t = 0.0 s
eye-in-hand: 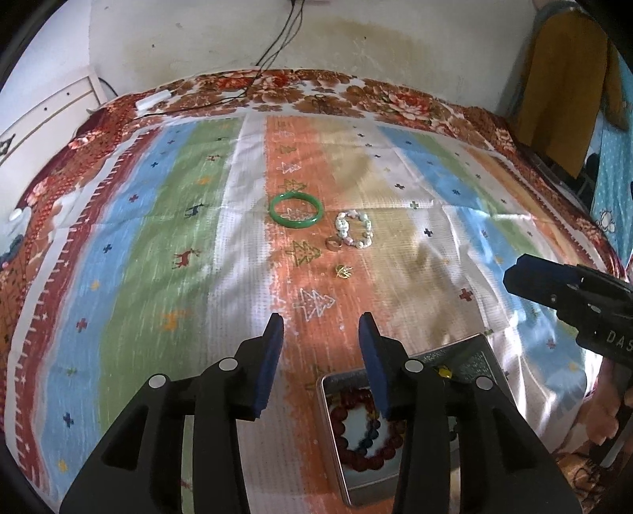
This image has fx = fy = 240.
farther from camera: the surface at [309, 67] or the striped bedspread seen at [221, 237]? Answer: surface at [309, 67]
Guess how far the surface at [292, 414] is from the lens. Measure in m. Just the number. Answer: 0.170
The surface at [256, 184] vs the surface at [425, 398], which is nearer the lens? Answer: surface at [425, 398]
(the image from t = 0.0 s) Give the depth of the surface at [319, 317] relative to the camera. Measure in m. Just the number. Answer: 0.235
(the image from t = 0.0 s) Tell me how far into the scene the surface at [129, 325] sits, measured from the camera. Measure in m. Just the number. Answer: 0.185
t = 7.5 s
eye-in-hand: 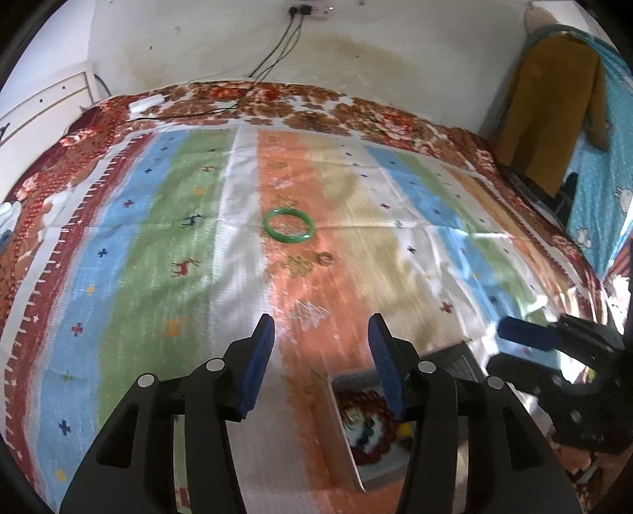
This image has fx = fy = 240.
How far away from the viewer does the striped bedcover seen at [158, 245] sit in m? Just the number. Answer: 0.266
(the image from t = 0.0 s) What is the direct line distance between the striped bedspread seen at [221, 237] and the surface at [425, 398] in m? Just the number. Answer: 0.277
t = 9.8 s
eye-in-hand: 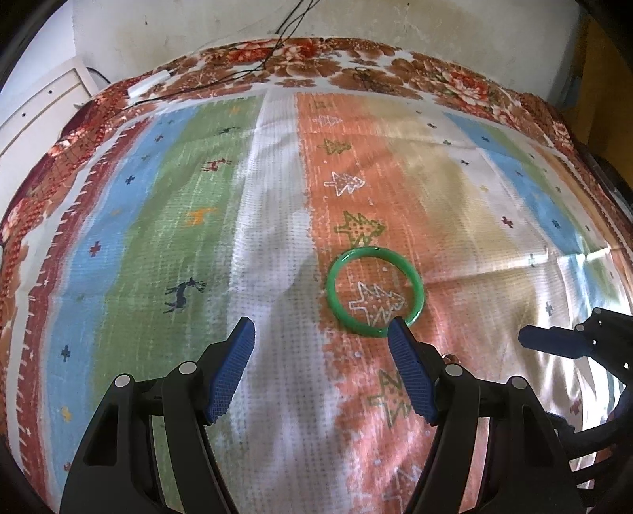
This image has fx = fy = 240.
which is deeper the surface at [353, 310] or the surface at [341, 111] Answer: surface at [341, 111]
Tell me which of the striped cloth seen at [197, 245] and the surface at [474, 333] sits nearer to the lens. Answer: surface at [474, 333]
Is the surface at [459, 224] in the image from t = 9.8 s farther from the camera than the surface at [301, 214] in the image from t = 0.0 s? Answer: Nope.
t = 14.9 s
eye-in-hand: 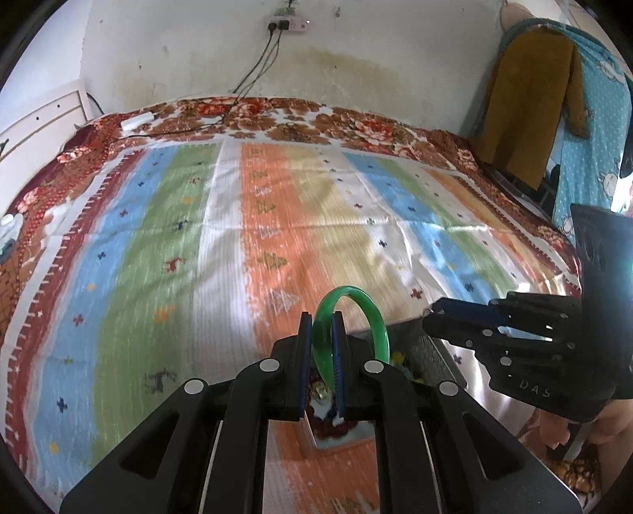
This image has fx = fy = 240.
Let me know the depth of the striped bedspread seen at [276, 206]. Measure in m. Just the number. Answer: 0.435
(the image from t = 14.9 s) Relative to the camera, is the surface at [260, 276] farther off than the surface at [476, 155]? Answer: Nope.
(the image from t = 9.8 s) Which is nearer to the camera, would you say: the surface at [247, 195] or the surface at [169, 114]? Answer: surface at [247, 195]
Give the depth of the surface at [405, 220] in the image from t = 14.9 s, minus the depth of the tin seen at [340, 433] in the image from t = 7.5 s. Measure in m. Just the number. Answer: 0.359
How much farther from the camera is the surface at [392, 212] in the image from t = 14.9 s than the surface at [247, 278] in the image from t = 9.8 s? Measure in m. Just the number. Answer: 0.329
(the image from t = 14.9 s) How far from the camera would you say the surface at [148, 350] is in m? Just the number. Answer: 0.192
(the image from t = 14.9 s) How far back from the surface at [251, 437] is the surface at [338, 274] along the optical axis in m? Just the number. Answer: 0.296
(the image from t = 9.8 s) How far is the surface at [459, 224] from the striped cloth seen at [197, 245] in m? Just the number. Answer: 0.246
